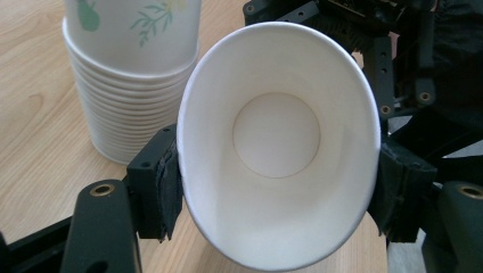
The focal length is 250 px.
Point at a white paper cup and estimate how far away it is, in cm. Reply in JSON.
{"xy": [279, 137], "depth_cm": 12.7}
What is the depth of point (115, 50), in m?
0.12
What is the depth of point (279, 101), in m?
0.12
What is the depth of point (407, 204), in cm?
7.1
